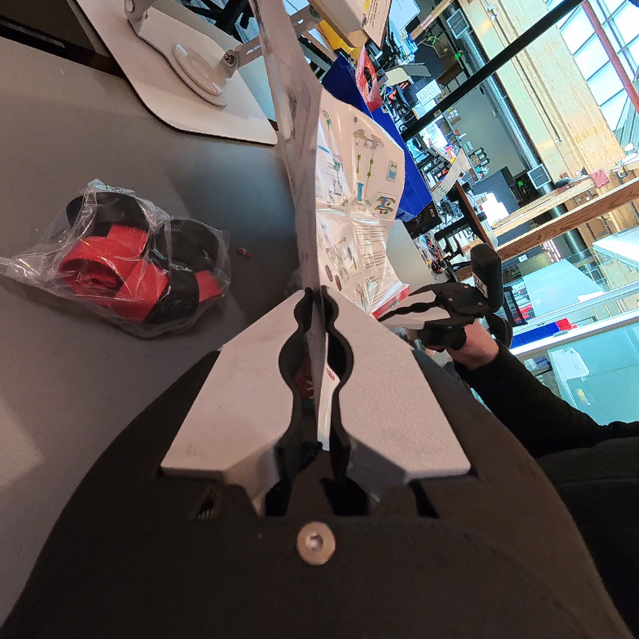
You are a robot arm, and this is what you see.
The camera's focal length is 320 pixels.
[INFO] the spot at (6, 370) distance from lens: 153 millimetres.
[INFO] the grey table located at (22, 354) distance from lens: 159 millimetres.
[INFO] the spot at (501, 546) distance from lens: 52 millimetres.
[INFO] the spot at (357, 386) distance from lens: 82 millimetres.
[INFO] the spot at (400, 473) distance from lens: 63 millimetres.
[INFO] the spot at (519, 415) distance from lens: 512 millimetres.
